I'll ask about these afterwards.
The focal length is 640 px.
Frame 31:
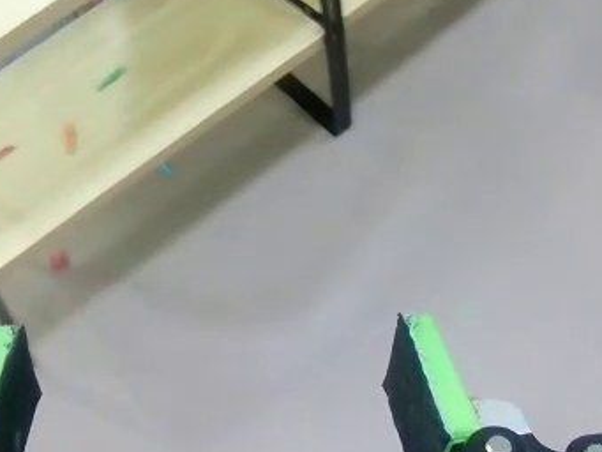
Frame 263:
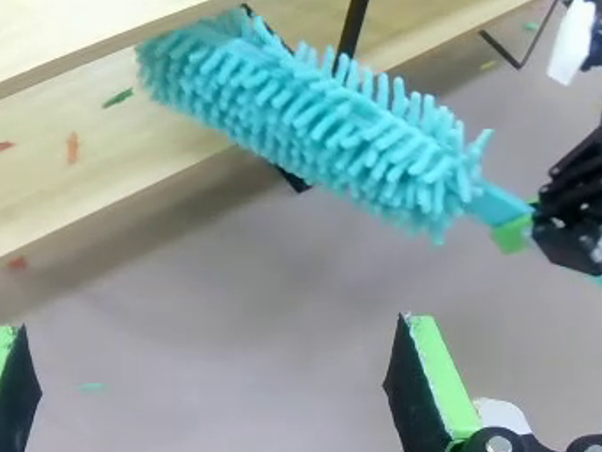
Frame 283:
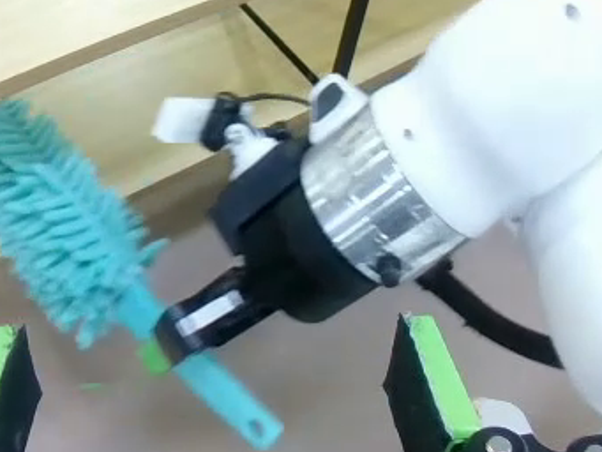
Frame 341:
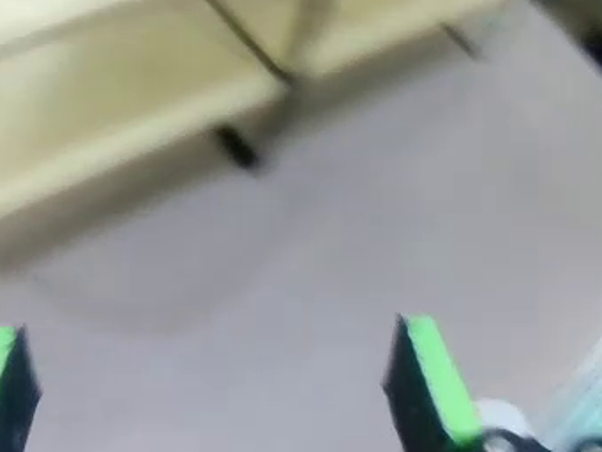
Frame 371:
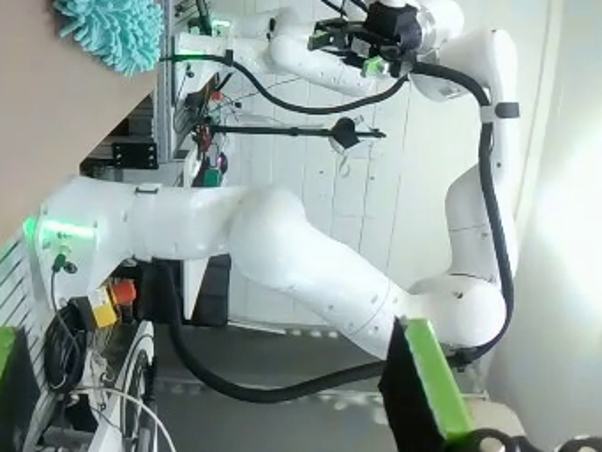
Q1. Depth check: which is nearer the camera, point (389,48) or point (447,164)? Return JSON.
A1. {"estimate": "point (389,48)"}

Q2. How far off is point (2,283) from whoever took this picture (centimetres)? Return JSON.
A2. {"estimate_cm": 78.7}

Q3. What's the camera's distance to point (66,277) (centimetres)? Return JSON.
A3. {"estimate_cm": 90.6}

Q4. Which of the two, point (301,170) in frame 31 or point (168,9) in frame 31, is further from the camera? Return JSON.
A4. {"estimate": "point (301,170) in frame 31"}

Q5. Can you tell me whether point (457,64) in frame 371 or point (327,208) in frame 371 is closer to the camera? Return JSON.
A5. {"estimate": "point (457,64) in frame 371"}

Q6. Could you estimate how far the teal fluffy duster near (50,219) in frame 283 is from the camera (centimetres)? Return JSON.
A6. {"estimate_cm": 42.5}

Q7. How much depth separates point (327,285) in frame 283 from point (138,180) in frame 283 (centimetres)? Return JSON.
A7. {"estimate_cm": 20.4}

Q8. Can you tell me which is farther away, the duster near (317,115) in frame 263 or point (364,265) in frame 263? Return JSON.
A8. {"estimate": "point (364,265) in frame 263"}

